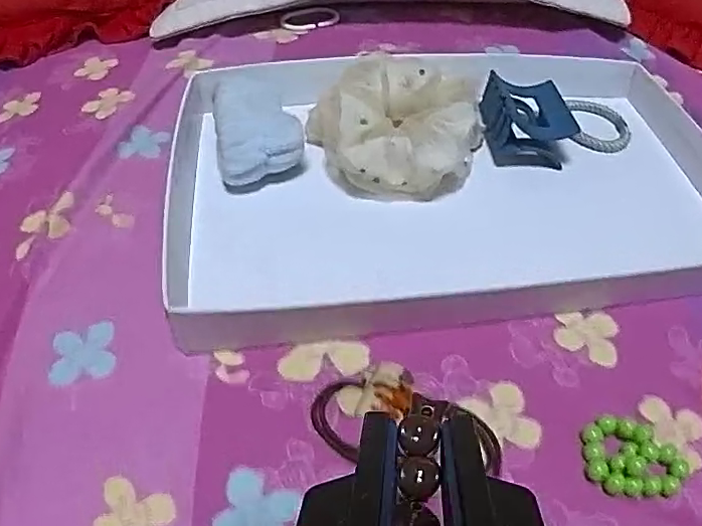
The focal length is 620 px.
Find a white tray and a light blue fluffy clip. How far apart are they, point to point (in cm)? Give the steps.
White tray: pixel (301, 258), depth: about 32.0 cm
Light blue fluffy clip: pixel (256, 136), depth: about 33.2 cm
Gap across the image: about 7.5 cm
Depth gap = 33.2 - 32.0 = 1.2 cm
Distance = sqrt(gap across the image^2 + depth gap^2) = sqrt(7.5^2 + 1.2^2) = 7.6 cm
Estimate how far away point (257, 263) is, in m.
0.315
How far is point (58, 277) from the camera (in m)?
0.295
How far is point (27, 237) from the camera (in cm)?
31.5
